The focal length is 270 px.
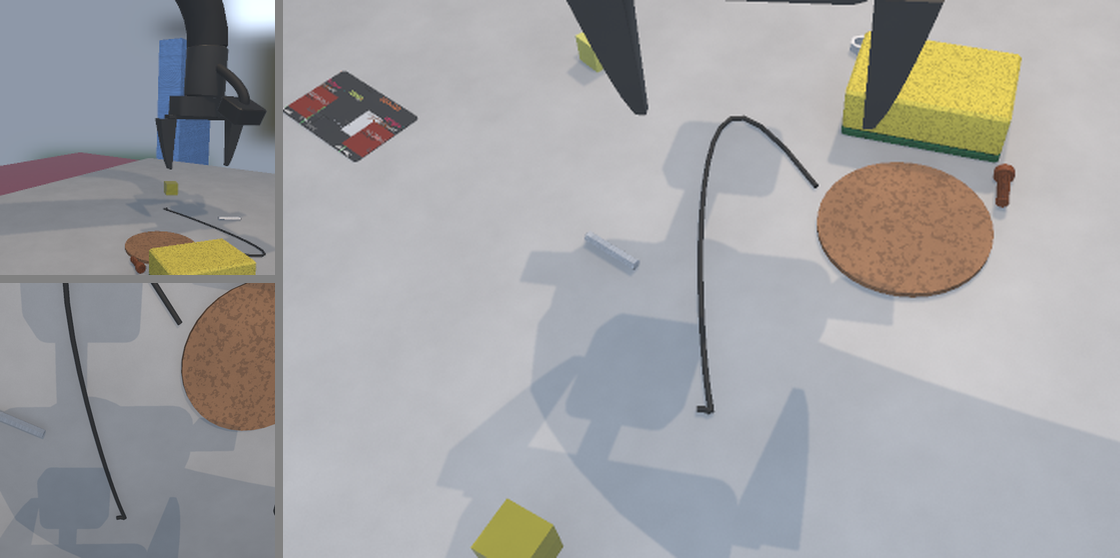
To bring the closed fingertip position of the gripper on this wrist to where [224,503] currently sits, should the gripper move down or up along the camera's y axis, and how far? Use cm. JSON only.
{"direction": "down", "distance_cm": 4.1}

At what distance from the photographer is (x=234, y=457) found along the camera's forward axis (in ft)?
0.72

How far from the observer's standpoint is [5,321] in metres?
0.17

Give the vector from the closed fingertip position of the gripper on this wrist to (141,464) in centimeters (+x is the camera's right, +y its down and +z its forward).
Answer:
(0.4, 0.3, 11.7)

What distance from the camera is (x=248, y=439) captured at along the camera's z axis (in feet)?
0.70

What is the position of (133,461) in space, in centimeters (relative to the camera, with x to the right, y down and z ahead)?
(-0.3, 3.3, 21.8)

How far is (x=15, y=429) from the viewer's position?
202mm

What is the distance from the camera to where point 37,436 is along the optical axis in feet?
0.67

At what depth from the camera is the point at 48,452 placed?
21.2cm

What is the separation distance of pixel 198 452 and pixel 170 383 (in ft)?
0.21

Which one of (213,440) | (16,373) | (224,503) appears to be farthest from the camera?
(224,503)

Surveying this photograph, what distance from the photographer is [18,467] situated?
0.22 metres

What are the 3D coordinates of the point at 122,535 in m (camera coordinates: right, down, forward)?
(-0.014, 0.108, 0.254)

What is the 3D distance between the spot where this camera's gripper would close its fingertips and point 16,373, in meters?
0.13

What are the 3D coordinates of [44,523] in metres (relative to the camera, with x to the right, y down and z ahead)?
(-0.084, 0.093, 0.243)

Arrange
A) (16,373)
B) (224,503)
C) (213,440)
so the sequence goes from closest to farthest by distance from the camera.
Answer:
(16,373) < (213,440) < (224,503)

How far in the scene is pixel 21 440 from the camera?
0.676ft

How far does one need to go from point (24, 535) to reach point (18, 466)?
0.252 feet

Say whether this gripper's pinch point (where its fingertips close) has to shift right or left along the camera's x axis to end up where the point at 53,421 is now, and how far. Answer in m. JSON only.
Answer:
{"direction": "left", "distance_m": 0.061}

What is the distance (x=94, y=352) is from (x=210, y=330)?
77mm

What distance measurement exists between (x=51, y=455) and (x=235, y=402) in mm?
146

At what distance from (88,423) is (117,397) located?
0.03m

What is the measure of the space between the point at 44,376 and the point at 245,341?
13.7cm

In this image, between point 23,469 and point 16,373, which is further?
point 23,469

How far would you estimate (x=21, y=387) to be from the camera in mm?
188

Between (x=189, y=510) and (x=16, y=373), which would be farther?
(x=189, y=510)
